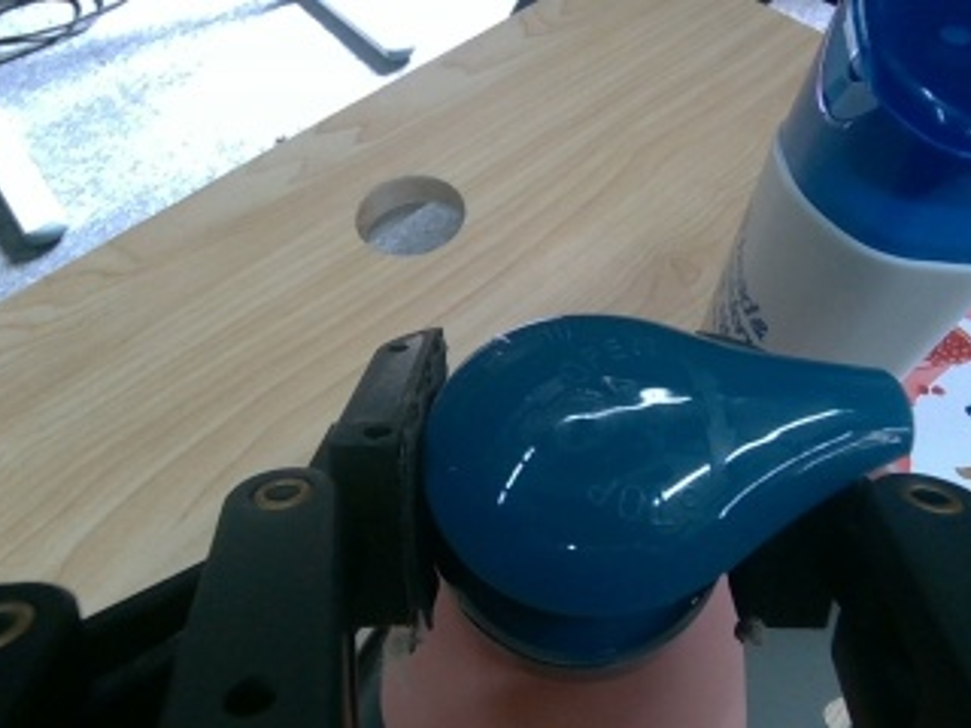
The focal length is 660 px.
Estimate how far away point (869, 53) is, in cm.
8.4
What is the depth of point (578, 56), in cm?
35.7
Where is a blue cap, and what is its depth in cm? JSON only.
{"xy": [963, 107], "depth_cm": 7.6}
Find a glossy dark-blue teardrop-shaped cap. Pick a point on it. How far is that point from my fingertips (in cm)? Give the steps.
Where the fingertips would meet: pixel (563, 408), depth ~ 11.4 cm
Glossy dark-blue teardrop-shaped cap: pixel (638, 444), depth ~ 7.3 cm
Forward = object depth - fingertip depth = 7.3 - 11.4 = -4.1 cm
Right of the fingertips ~ 0.5 cm
Down from the fingertips ~ 0.1 cm
Straight-line distance = sqrt(forward**2 + right**2 + down**2) = sqrt((-4.1)**2 + 0.5**2 + 0.1**2) = 4.1 cm
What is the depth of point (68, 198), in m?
1.170
